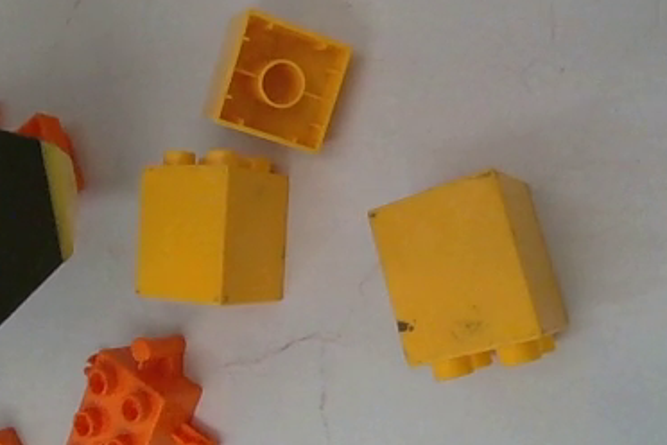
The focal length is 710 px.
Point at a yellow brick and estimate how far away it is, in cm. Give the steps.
Location: (214, 216)
Endpoints: (208, 302), (217, 151)
Size in the image = sqrt((217 - 208)^2 + (302 - 151)^2) = 151 px
Actual size ≈ 4.2 cm
Depth = focal length * actual size / size in the image = 710 * 4.2 / 151 = 19.7 cm
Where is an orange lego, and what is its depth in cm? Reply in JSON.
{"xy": [133, 424], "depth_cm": 22.4}
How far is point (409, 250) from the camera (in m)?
0.162
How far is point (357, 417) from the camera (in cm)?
20.4
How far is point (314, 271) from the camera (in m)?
0.211
